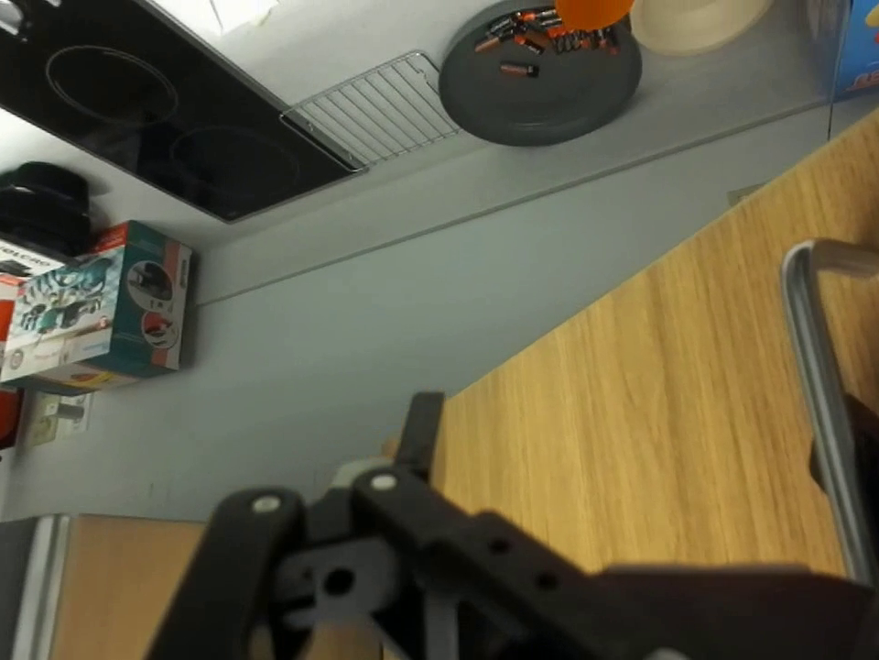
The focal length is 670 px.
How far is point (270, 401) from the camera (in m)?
1.124
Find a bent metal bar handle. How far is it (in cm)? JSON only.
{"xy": [822, 393], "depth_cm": 14.5}
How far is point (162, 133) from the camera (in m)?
0.964
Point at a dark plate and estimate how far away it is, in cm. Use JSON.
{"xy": [539, 92], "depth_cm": 90.2}
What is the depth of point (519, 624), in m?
0.080
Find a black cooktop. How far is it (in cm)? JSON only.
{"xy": [131, 100], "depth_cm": 89.4}
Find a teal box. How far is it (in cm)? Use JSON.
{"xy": [99, 311], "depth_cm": 111.2}
